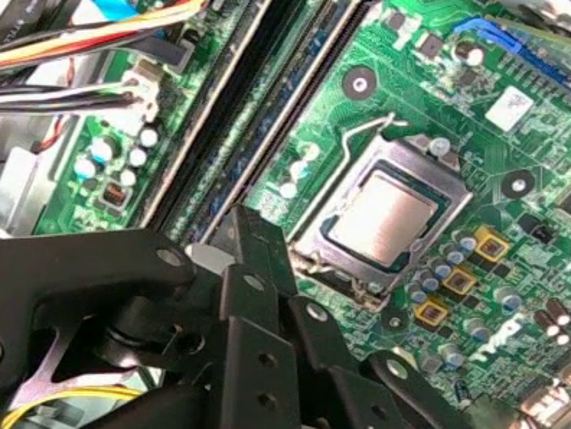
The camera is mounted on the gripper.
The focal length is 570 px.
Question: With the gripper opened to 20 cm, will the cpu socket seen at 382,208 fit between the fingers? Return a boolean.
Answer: True

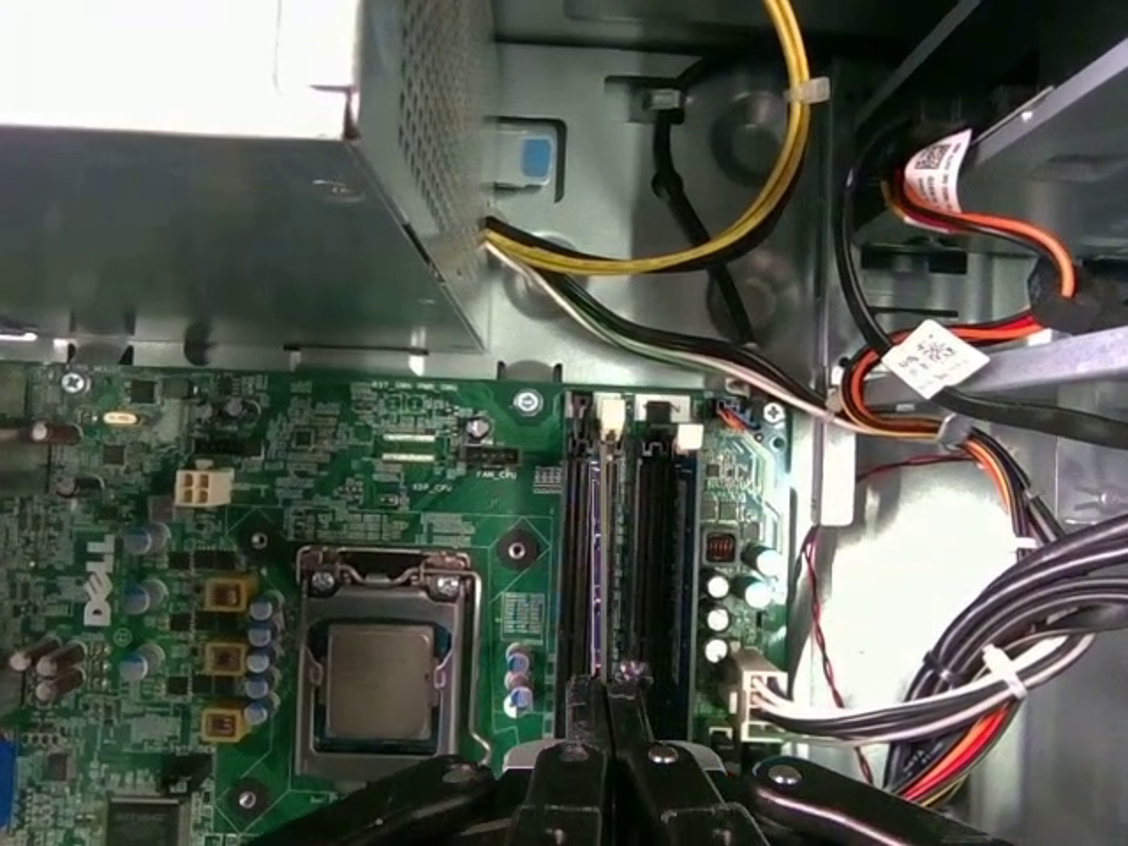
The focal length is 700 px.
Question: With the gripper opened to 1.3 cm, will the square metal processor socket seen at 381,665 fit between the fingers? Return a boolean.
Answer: False

